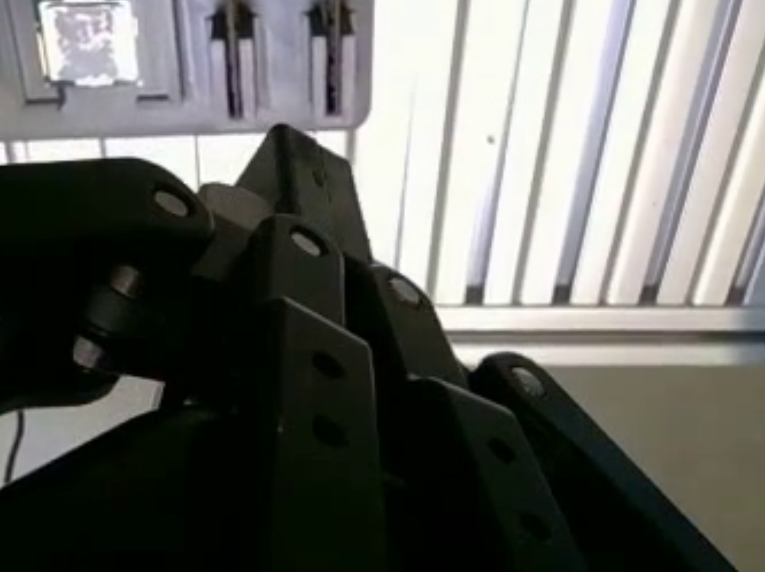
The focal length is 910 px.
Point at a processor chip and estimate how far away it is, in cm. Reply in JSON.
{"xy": [86, 26], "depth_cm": 32.4}
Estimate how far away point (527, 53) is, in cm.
34.8
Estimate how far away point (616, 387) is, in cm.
44.3
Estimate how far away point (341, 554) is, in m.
0.070
